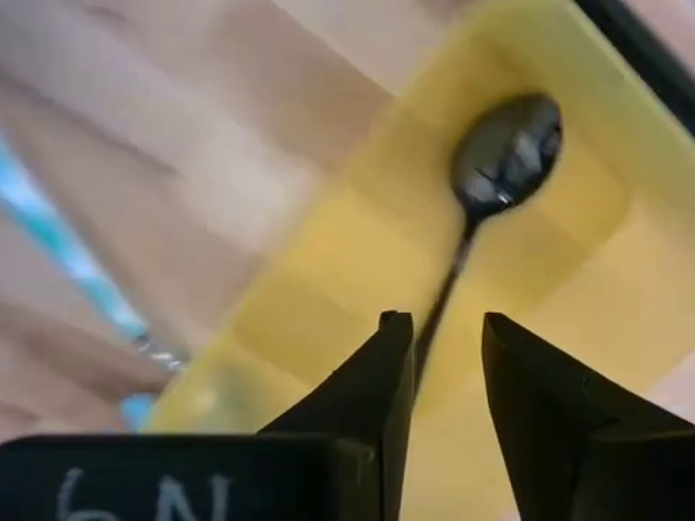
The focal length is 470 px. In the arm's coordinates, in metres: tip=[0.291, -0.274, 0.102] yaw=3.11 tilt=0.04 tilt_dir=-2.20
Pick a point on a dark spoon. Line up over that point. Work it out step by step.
Dark spoon: at (491, 183)
Going straight down, the gripper lands at: (433, 224)
Error right in the image ≈ 0.021 m
Error up in the image ≈ 0.020 m
Image right, in the arm's axes = (cos(yaw), sin(yaw)) = (cos(3.11), sin(3.11)) = (-1.000, 0.032)
Image up, in the arm's axes = (-sin(yaw), cos(yaw)) = (-0.032, -1.000)
Move = error right * image right + error up * image up = 0.021 * (-1.000, 0.032) + 0.020 * (-0.032, -1.000) = (-0.022, -0.019) m
New position = tip + move = (0.291, -0.274) + (-0.022, -0.019) = (0.269, -0.293) m
Distance to move = sqrt((-0.022)^2 + (-0.019)^2) = 0.029 m
Already lined up (within 0.02 m)? 0.029 >= 0.02, so no
